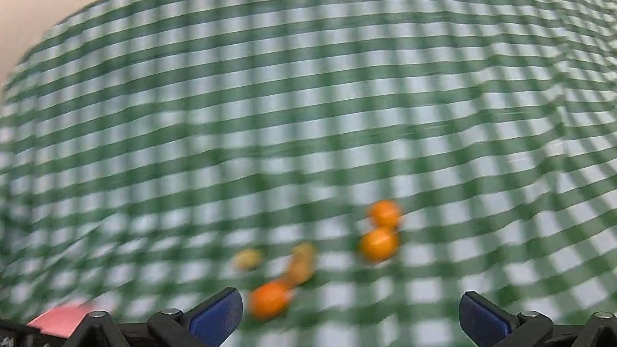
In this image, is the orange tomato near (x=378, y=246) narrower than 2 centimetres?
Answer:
No.
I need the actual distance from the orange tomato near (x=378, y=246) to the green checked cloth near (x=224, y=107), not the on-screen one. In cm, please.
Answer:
35.1
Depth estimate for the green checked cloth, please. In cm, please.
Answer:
51.4
